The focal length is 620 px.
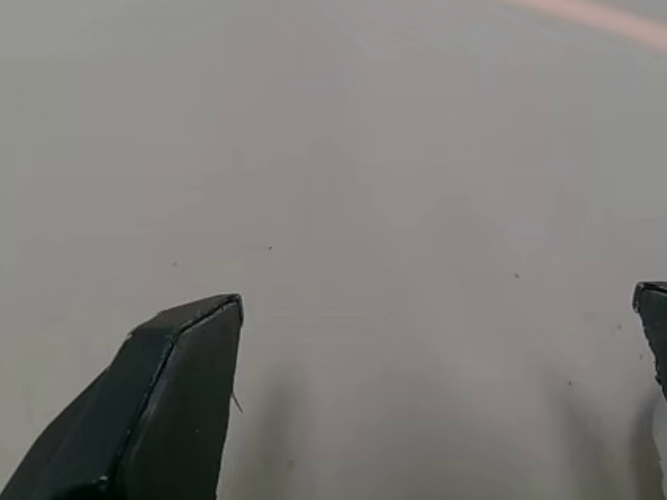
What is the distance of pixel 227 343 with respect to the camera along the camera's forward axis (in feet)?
0.33

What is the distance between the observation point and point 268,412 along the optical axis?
147mm

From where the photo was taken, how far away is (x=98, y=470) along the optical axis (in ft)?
0.20

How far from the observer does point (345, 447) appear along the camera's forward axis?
144 mm

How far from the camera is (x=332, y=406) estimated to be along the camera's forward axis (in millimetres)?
151

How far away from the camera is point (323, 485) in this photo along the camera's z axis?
0.452ft

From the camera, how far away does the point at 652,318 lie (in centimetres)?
9.9

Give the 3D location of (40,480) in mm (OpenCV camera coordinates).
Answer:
(-29, 22, 62)

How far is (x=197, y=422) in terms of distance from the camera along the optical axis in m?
0.08

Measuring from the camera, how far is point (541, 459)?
0.15 m
